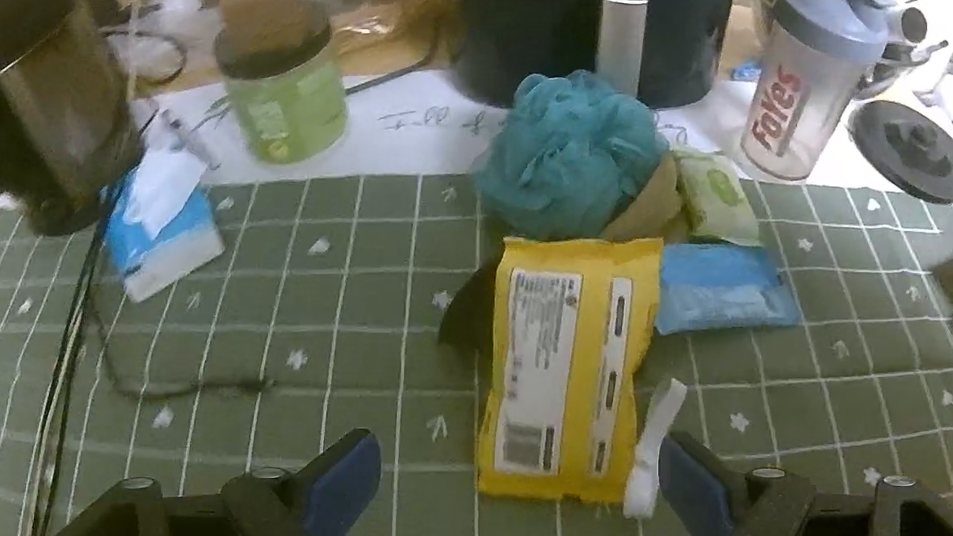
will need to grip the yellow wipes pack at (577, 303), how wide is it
approx. 7.2 cm

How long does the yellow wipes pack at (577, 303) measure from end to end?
approx. 14.0 cm

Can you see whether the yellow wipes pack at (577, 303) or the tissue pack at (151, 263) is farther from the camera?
the tissue pack

